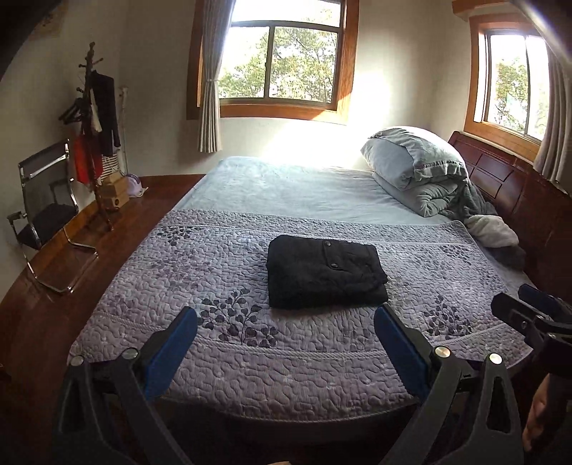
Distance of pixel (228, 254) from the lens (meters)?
0.677 m

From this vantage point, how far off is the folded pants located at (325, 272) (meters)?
0.553 m

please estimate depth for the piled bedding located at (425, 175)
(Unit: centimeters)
100.9 cm

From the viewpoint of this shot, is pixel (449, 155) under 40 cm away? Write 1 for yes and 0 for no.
0

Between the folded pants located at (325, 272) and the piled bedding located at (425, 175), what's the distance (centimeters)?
94.0 cm

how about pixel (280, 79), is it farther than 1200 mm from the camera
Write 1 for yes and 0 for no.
1

